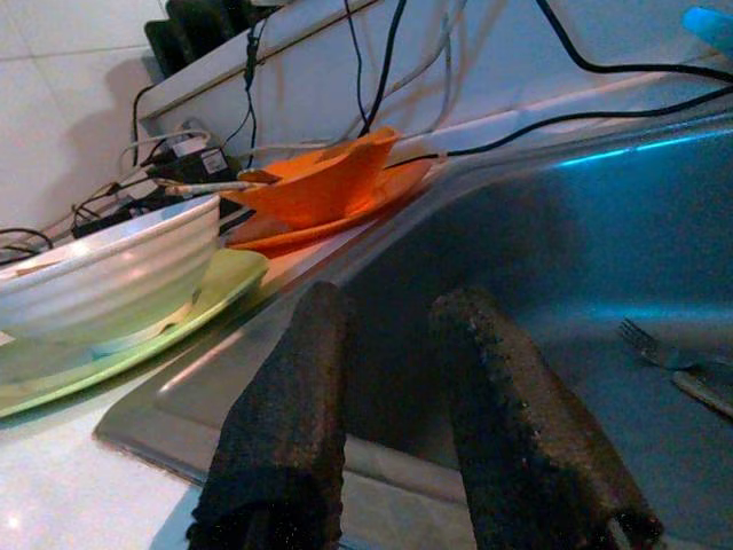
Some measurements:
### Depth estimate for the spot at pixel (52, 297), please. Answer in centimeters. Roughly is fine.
22

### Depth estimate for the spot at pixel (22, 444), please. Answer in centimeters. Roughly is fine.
21

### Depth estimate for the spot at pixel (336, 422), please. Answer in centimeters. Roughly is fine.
7

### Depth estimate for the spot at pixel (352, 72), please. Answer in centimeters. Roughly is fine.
56

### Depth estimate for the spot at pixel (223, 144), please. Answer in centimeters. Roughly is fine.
78

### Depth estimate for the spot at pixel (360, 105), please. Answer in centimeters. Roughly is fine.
56

